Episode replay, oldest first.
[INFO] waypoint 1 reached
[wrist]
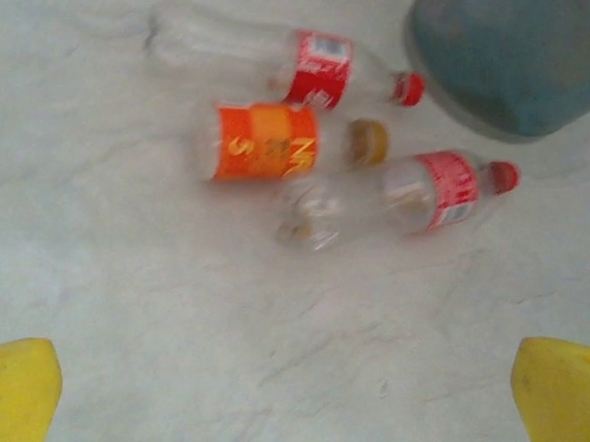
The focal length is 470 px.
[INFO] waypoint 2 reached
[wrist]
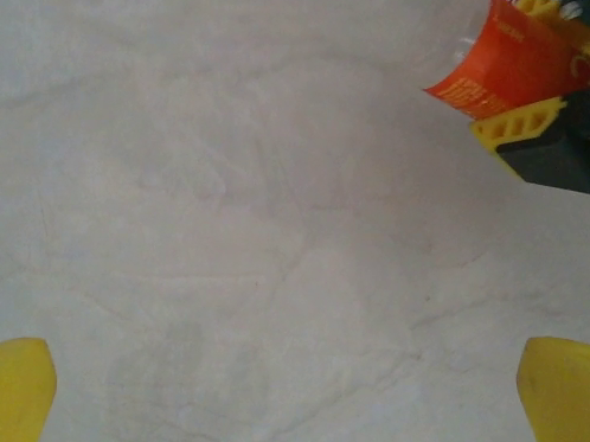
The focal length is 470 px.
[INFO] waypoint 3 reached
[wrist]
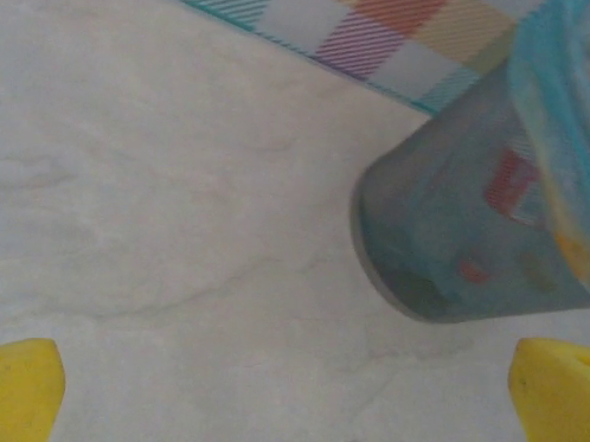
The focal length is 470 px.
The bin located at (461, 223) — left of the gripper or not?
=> Nope
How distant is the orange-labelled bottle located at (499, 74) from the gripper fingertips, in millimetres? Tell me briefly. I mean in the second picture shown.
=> 189 mm from the fingertips.
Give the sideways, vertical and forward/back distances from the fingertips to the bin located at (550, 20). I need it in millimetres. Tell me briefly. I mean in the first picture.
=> The move is 208 mm to the right, 32 mm up and 310 mm forward.
